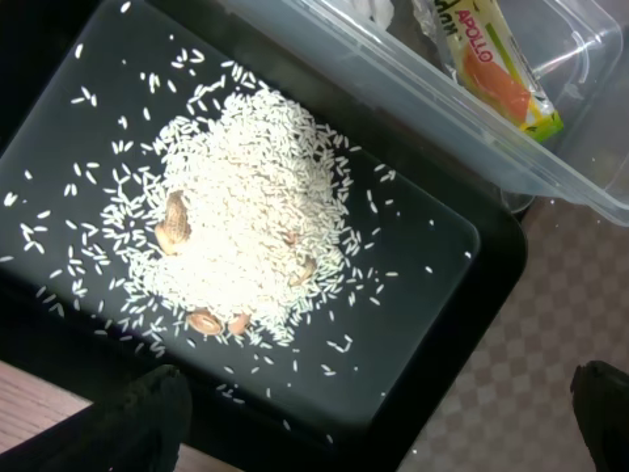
Question: How would the gripper need to translate, in its own coordinates, for its tips to touch the black tray near column 17, row 66?
Answer: Left: 17 cm; up: 6 cm; forward: 15 cm.

